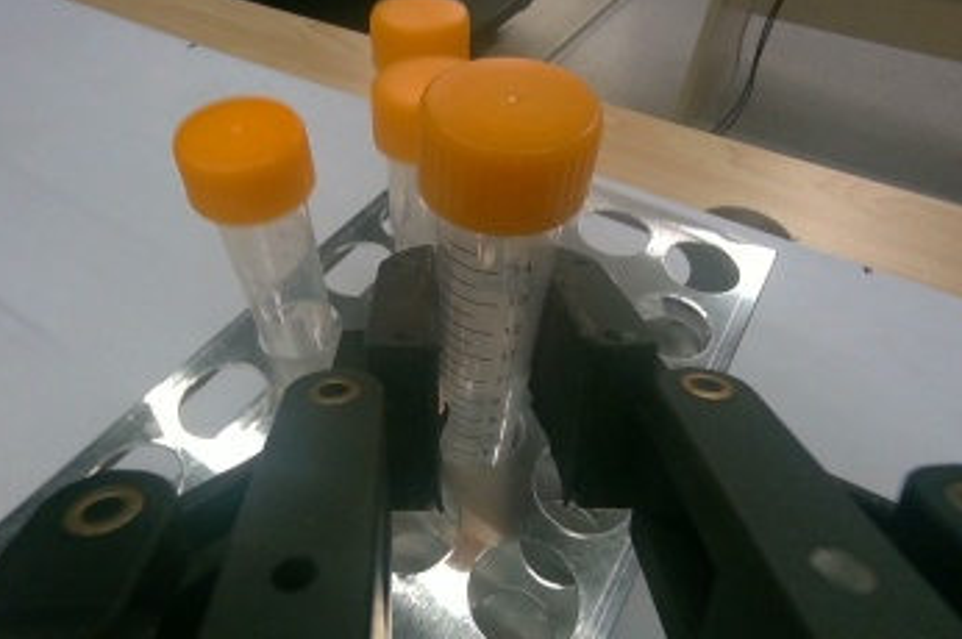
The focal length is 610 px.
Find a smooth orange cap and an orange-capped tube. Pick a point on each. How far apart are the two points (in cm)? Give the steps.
Smooth orange cap: pixel (418, 20), depth ≈ 12.1 cm
Orange-capped tube: pixel (240, 145), depth ≈ 9.3 cm
Gap across the image ≈ 4.2 cm
Depth gap = 12.1 − 9.3 = 2.8 cm
Total distance = √(gap across the image² + depth gap²) = √(4.2² + 2.8²) = 5.0 cm
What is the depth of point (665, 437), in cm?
6.9
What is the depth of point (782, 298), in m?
0.25
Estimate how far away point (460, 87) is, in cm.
6.3
